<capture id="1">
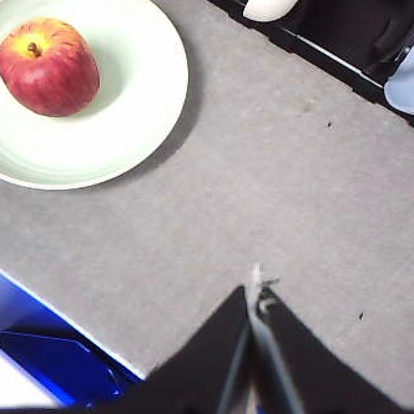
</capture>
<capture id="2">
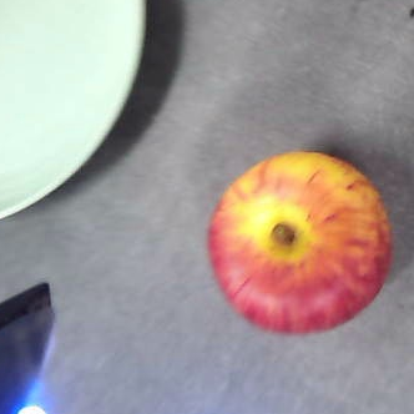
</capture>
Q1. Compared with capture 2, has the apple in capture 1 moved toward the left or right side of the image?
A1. left

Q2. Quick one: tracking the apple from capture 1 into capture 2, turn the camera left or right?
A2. right

